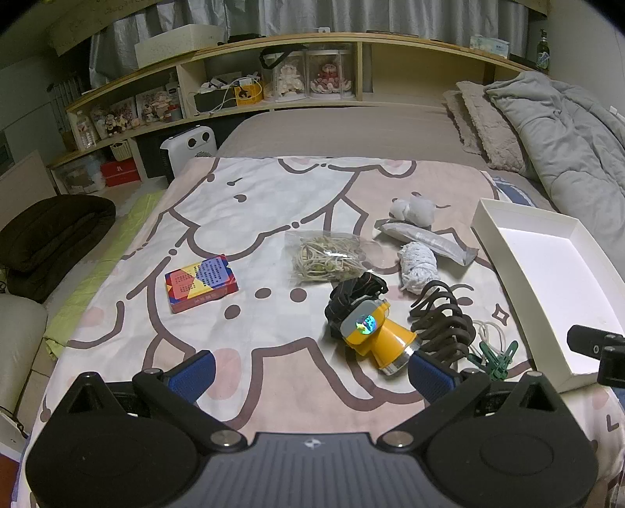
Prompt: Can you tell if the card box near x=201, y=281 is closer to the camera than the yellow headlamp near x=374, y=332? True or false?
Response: false

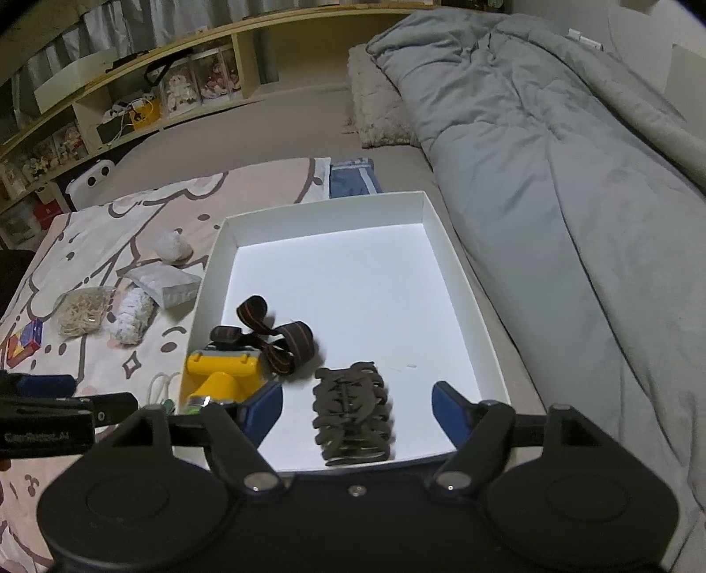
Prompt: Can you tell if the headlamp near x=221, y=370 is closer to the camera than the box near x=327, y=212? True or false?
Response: true

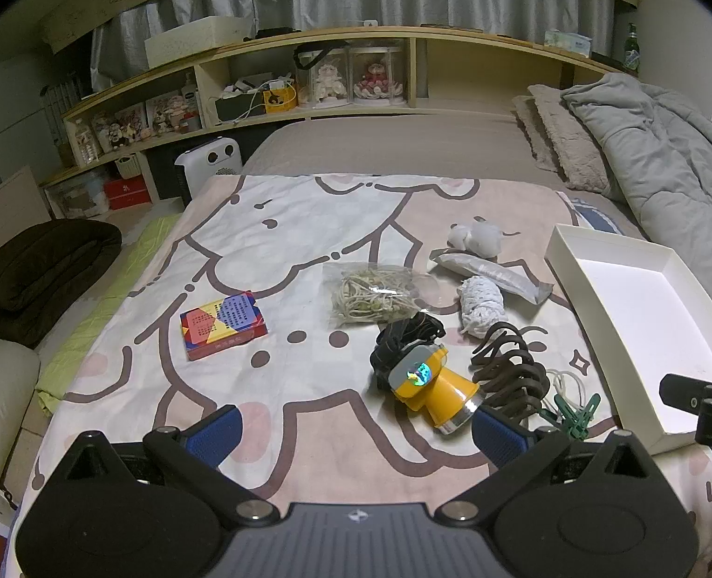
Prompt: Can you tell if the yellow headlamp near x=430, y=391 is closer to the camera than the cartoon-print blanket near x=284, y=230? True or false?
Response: true

